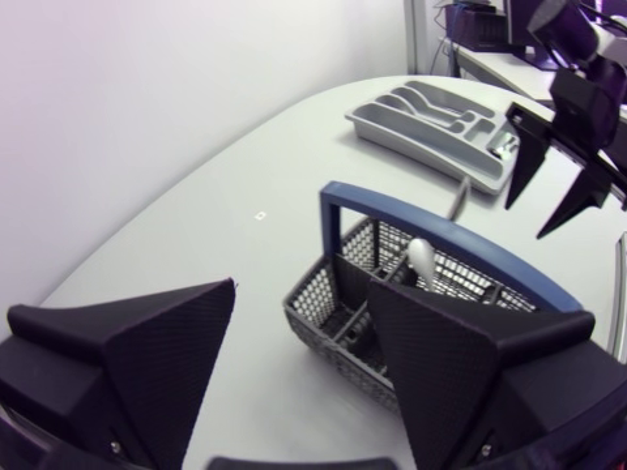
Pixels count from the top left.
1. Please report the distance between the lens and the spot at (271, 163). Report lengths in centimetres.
62.1 centimeters
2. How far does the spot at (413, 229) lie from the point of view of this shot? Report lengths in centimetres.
17.6 centimeters
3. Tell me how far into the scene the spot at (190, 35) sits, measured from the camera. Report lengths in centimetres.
49.5 centimeters
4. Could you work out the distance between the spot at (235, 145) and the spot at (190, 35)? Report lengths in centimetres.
30.0 centimeters
